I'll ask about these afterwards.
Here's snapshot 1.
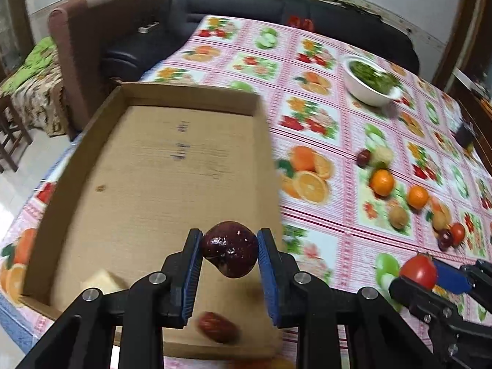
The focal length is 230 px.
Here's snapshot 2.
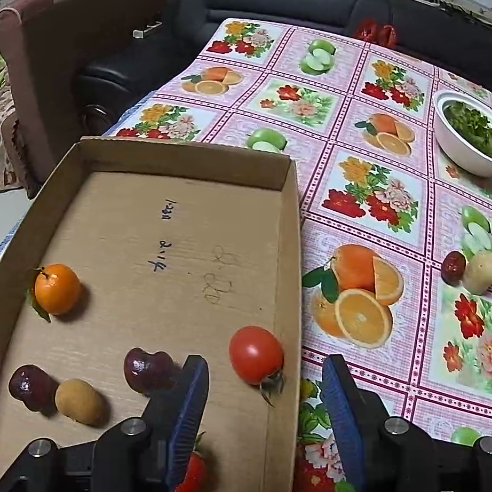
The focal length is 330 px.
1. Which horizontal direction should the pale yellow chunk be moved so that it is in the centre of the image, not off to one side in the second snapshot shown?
left
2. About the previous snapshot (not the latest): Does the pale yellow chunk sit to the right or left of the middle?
left
